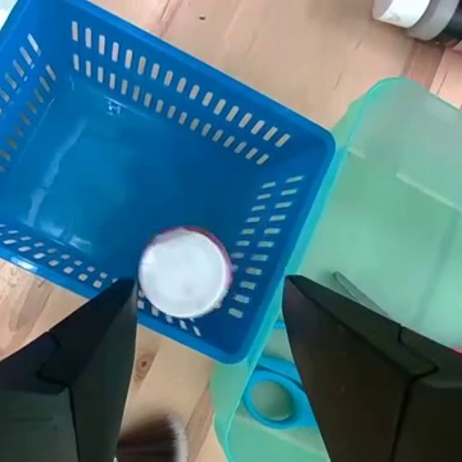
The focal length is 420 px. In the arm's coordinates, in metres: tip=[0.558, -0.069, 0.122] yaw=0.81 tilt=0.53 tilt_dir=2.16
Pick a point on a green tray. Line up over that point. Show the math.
Green tray: at (439, 193)
Going straight down, the gripper lands at: (172, 296)
Gap right in the image ~ 0.166 m
Gap up in the image ~ 0.063 m
Image right, in the arm's axes = (cos(yaw), sin(yaw)) = (cos(0.81), sin(0.81)) = (0.689, 0.724)
Image up, in the arm's axes = (-sin(yaw), cos(yaw)) = (-0.724, 0.689)
Move = gap right * image right + gap up * image up = 0.166 * (0.689, 0.724) + 0.063 * (-0.724, 0.689) = (0.069, 0.164) m
Target = tip + move = (0.558, -0.069) + (0.069, 0.164) = (0.627, 0.095) m
Distance to move = sqrt(0.069**2 + 0.164**2) = 0.178 m
Lined up before moving (within 0.02 m)? 0.178 >= 0.02, so no
